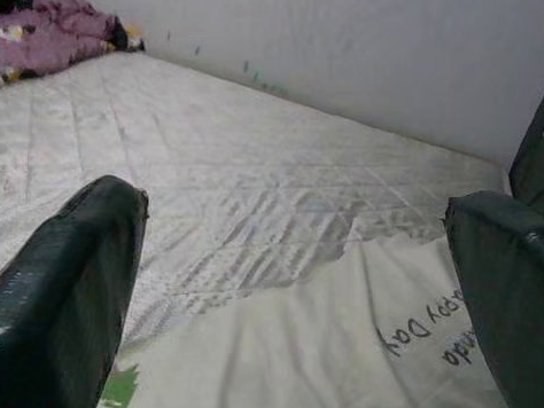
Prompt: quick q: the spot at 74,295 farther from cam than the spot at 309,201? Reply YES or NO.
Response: NO.

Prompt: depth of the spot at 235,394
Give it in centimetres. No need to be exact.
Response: 37

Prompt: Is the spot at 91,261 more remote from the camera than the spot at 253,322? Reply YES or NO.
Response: NO.

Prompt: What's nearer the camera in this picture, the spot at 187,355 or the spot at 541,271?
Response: spot at 541,271

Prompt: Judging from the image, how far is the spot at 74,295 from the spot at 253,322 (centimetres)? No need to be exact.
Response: 40

